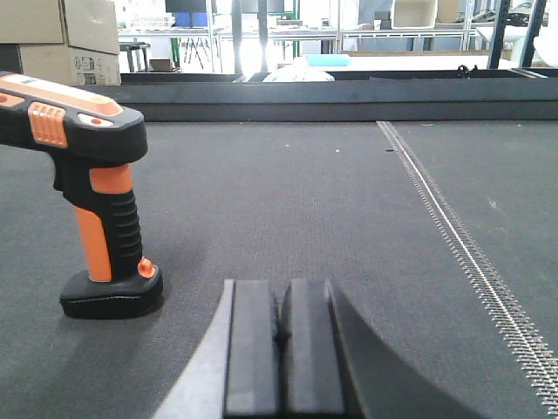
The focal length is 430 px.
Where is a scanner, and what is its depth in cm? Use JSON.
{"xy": [87, 192], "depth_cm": 31.2}
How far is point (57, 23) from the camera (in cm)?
91.7
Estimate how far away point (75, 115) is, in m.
0.284
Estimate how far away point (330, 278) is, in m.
0.391
